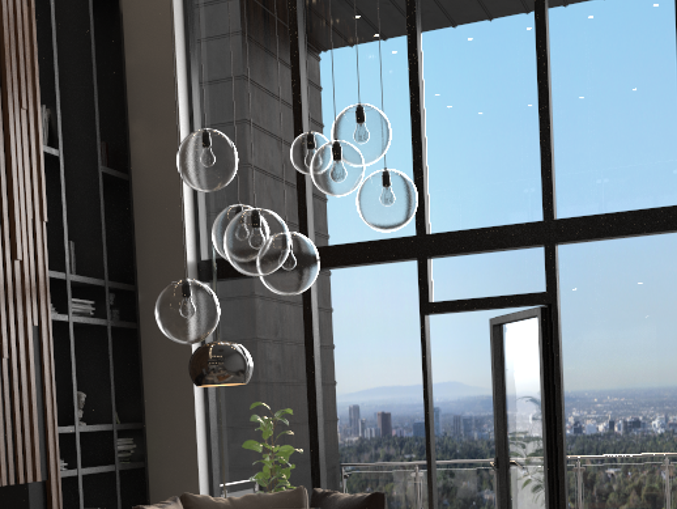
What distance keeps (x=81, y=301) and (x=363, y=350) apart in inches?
79.7

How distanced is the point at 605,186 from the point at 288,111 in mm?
2327

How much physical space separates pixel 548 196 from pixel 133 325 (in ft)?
10.1

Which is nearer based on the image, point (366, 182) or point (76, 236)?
point (366, 182)

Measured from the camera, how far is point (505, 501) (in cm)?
841

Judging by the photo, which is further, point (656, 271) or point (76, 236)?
point (76, 236)

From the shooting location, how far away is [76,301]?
7.85 meters

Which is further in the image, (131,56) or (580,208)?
(131,56)

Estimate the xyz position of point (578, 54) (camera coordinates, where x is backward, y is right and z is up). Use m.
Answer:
(-8.00, 1.55, 1.27)

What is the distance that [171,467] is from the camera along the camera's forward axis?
834cm

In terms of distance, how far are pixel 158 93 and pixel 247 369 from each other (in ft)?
12.0

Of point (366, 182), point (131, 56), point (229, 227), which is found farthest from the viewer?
point (131, 56)

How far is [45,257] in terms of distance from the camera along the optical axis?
7.13m

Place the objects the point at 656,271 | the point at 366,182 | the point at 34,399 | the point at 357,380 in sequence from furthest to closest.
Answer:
1. the point at 357,380
2. the point at 656,271
3. the point at 34,399
4. the point at 366,182

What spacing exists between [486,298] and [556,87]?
1445mm

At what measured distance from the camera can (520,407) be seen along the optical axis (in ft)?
26.9

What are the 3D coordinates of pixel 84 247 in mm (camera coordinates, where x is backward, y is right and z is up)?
(-8207, -1816, 52)

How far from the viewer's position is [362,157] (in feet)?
13.3

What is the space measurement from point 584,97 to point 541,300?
1342 millimetres

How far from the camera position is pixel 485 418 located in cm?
2548

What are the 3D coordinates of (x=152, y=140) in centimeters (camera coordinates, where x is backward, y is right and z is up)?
(-867, -138, 83)

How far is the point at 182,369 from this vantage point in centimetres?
839

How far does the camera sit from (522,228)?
7879 millimetres
